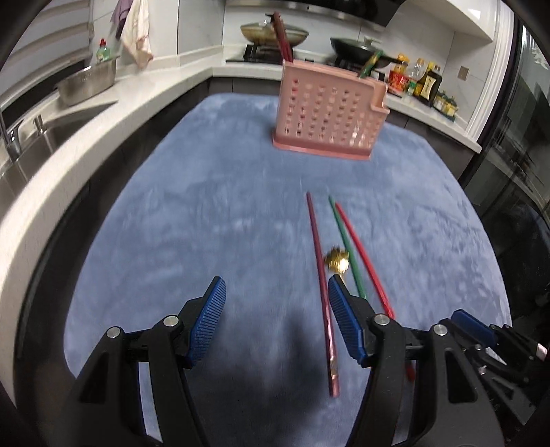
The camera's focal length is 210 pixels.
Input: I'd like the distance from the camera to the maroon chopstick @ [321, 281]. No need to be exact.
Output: around 8 inches
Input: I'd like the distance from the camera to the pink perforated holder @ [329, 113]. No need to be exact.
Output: around 11 inches
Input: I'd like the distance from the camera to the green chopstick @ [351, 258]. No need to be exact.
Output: around 9 inches
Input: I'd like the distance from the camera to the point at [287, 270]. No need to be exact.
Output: around 8 inches
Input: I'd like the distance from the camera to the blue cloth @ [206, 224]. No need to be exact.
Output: around 9 inches
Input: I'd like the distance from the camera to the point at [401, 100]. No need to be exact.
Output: around 26 inches
